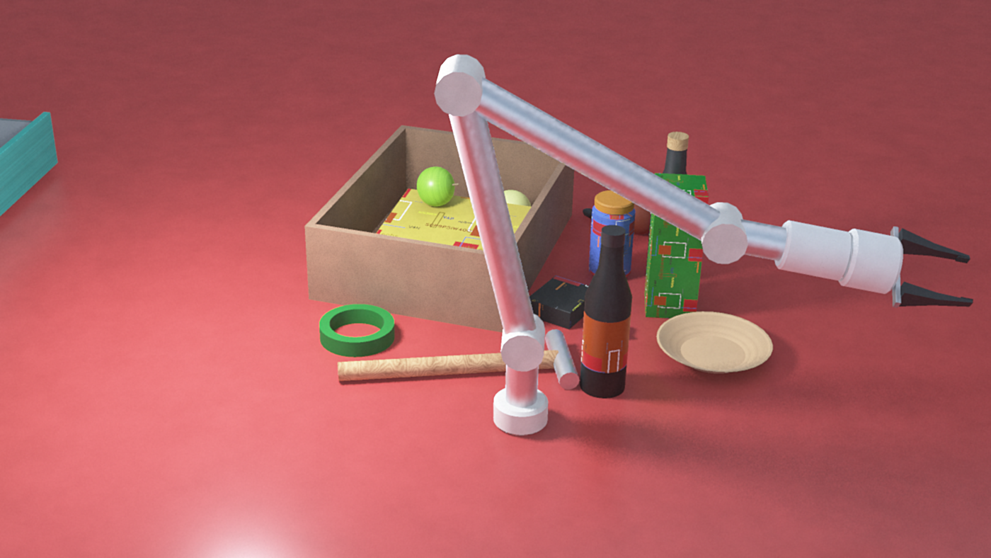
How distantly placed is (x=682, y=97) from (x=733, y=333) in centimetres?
94.6

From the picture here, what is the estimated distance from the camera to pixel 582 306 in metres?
1.894

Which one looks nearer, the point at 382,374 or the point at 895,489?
the point at 895,489

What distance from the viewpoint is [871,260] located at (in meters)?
1.505

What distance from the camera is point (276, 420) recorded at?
1.665 meters

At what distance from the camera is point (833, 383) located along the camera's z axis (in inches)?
69.60

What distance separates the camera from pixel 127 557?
56.50 inches

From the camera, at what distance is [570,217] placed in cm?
219.5

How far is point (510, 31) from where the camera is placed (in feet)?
9.965

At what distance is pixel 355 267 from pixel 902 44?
1675 mm

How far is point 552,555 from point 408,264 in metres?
0.551

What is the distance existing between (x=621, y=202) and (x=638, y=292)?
5.46 inches

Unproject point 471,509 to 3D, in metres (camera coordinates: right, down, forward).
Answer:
(-0.027, 0.265, 1.519)

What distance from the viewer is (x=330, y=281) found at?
6.266 ft

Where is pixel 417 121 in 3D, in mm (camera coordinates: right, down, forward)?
(-150, -304, 2548)

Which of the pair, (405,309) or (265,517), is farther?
(405,309)

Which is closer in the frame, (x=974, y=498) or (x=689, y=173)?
(x=974, y=498)
